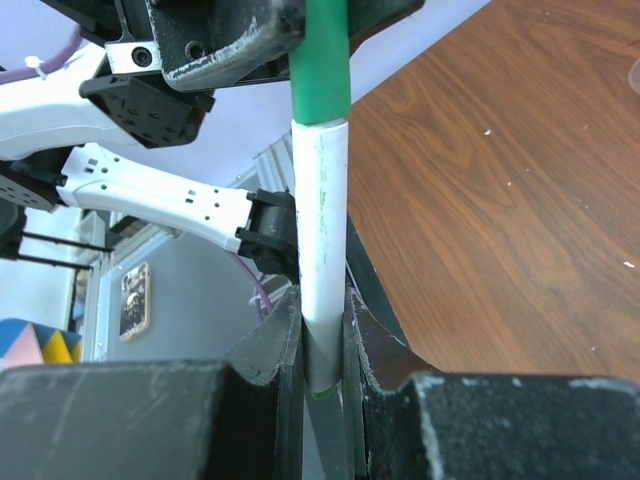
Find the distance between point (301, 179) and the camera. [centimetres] 8.8
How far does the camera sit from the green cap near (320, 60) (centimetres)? 7.3
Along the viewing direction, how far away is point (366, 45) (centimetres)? 65.4
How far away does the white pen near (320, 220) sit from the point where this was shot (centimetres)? 9.1
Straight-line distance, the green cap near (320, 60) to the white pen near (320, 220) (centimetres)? 3.4
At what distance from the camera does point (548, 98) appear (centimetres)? 48.7
